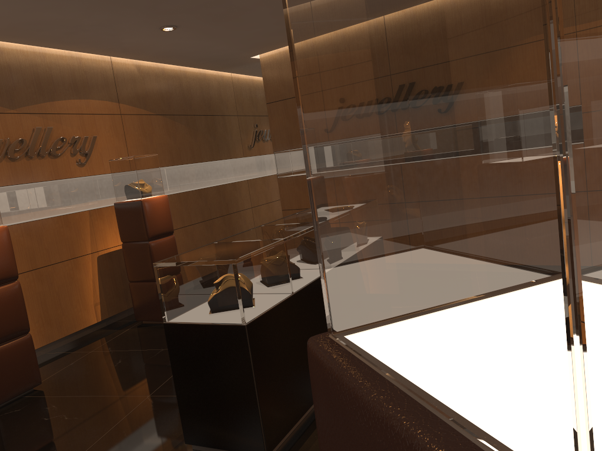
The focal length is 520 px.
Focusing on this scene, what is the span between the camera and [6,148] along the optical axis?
17.6 feet

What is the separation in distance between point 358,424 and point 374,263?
0.55 feet

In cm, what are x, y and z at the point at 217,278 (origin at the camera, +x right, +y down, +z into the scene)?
(-47, 30, 294)

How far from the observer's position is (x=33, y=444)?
3673mm

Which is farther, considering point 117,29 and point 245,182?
point 245,182

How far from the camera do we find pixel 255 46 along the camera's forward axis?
23.7ft

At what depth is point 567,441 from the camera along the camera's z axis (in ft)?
1.00

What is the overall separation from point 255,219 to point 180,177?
2104 mm

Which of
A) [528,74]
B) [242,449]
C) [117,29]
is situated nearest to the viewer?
[528,74]

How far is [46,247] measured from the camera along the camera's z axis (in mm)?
5740

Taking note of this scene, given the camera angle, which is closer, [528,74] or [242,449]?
[528,74]

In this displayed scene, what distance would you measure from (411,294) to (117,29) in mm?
5829

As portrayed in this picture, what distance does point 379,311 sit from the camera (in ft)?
1.70

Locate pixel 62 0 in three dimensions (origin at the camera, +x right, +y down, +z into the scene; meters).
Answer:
(-2.02, -1.91, 4.41)

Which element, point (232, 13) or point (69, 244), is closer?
point (232, 13)

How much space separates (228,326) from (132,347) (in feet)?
9.68

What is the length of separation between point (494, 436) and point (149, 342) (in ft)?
18.4

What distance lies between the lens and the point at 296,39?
600mm

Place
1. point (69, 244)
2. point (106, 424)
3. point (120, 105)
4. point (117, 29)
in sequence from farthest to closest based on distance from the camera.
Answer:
1. point (120, 105)
2. point (69, 244)
3. point (117, 29)
4. point (106, 424)

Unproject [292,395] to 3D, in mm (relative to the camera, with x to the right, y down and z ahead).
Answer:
(-54, 1081, 3312)

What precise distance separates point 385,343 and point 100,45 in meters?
6.39

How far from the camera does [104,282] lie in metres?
6.41

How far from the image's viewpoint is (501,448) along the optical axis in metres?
0.37
